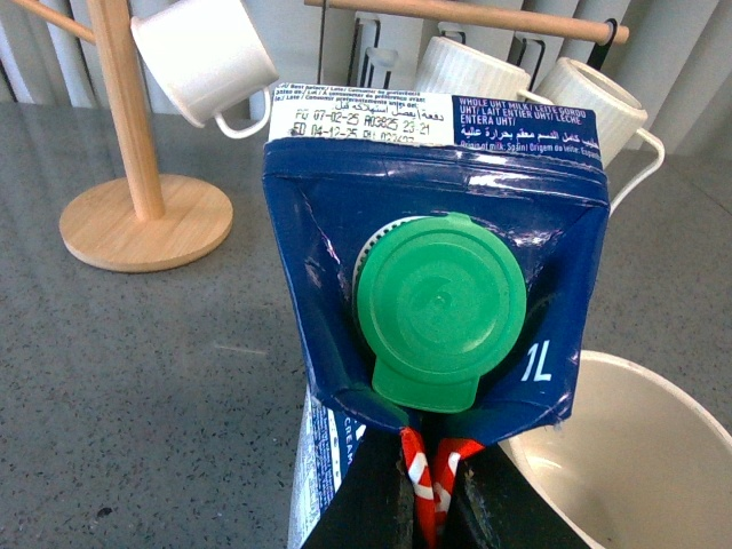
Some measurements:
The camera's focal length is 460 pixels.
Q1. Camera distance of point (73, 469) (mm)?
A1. Roughly 216 mm

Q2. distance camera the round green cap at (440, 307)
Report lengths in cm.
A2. Roughly 7.8 cm

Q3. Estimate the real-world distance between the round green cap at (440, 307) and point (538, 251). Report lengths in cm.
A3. Roughly 2.4 cm

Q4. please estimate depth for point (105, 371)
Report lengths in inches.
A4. Roughly 10.3 in

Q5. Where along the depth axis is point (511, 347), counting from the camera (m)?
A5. Roughly 0.078 m

